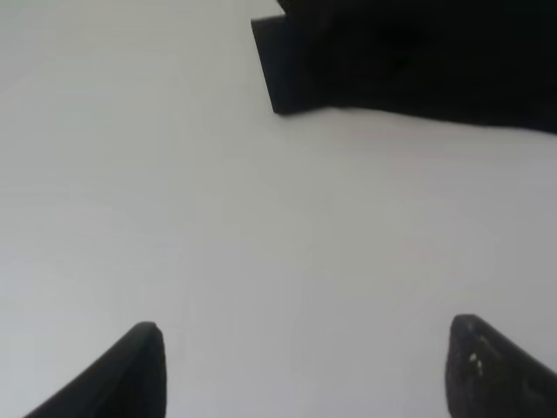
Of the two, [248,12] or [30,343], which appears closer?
[30,343]

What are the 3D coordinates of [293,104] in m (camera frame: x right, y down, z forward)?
(0.014, -0.087, 0.458)

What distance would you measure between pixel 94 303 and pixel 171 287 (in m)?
0.057

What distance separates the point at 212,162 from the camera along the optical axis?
0.445 m

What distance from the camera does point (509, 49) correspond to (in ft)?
1.442

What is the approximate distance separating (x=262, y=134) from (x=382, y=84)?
11.0cm

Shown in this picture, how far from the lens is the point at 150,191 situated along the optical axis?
43.6cm

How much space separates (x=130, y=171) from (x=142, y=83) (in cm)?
9.1

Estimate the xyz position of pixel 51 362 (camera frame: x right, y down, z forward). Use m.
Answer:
(-0.160, 0.111, 0.379)

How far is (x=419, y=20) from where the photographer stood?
1.497ft

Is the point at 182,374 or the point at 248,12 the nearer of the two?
the point at 182,374

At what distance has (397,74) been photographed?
0.448m

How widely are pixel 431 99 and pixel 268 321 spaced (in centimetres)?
22.8

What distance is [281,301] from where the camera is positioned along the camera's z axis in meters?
0.391

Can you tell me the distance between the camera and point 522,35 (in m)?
0.440

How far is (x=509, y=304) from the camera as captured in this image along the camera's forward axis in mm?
383

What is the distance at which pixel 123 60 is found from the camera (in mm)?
496

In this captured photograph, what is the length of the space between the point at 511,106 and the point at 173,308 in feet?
1.033

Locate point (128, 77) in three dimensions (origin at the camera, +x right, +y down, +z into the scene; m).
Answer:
(-0.137, -0.118, 0.487)

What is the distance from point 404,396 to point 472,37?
0.962 feet
